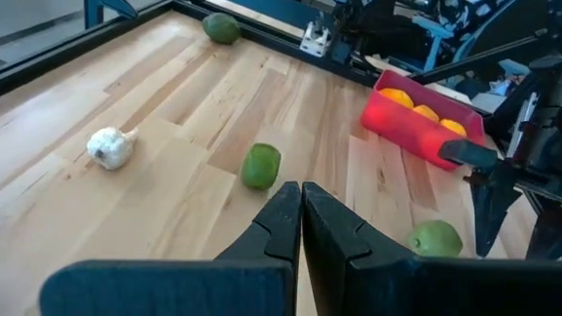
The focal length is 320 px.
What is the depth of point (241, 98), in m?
0.483
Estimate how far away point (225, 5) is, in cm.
75.6
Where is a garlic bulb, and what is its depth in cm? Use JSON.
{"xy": [110, 143], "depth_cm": 30.0}
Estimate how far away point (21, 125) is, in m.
0.324
